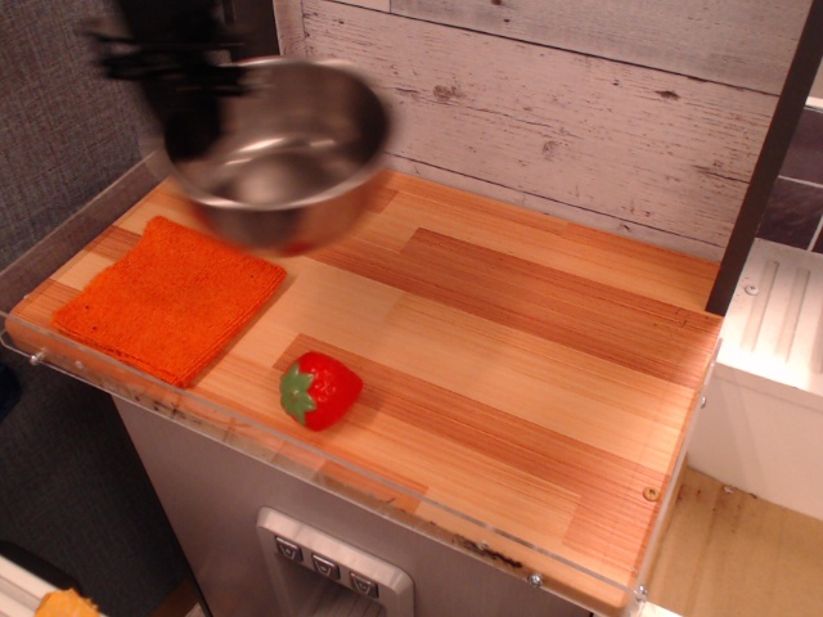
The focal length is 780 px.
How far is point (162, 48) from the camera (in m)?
0.363
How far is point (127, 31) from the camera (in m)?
0.366
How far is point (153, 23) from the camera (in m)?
0.355
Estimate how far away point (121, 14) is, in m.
0.360
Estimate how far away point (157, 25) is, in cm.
35.6
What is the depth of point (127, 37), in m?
0.369
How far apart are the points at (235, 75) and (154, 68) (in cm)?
5.0
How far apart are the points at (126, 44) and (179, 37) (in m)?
0.030
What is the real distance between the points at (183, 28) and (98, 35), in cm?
4.8
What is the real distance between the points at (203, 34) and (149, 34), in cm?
2.5
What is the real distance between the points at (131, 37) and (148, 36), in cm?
1.2
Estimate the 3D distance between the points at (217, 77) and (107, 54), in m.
0.077
